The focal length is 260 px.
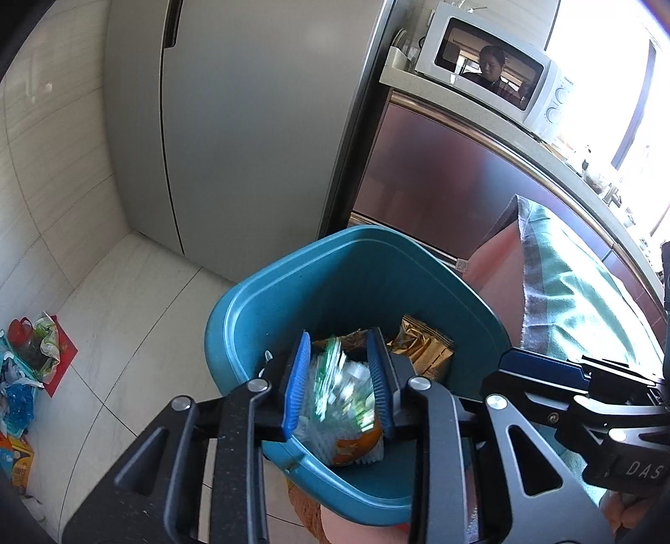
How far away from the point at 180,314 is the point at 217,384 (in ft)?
2.738

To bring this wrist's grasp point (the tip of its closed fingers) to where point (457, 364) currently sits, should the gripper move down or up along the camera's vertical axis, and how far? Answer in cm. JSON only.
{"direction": "down", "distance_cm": 6.0}

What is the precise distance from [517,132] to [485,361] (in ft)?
1.500

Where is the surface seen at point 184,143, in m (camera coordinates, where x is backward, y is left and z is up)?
(-0.528, 0.404, 0.334)

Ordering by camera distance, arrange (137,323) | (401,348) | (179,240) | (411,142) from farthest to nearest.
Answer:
(179,240) → (137,323) → (411,142) → (401,348)

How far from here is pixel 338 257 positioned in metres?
0.224

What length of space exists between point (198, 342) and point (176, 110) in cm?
70.1

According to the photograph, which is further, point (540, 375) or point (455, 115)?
point (455, 115)

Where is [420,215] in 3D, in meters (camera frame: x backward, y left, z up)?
(-0.586, -0.198, 0.132)

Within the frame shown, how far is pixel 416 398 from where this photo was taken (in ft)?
0.227

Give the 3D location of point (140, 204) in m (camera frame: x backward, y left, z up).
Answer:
(-0.768, 0.772, 0.259)

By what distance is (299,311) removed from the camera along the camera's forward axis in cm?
23.6

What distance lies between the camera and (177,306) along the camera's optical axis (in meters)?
0.796

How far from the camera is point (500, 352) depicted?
178mm

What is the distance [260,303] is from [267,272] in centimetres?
2.5

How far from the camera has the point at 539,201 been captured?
0.434 meters

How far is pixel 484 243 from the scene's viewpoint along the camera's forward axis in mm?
420

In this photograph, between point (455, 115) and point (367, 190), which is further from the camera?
point (367, 190)

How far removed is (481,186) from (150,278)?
1138 mm

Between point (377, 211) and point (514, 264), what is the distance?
0.400m

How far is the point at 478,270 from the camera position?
1.330 ft

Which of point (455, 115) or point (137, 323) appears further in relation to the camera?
point (137, 323)

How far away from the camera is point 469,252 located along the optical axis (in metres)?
0.599

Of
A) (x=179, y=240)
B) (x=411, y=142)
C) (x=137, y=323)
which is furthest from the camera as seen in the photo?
(x=179, y=240)

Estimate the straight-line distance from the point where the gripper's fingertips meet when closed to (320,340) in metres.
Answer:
0.165

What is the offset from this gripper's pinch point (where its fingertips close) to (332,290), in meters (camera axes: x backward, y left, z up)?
(-0.120, 0.005, 0.016)

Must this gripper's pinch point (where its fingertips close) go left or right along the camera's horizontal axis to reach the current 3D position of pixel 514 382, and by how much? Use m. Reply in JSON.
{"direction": "right", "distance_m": 0.076}
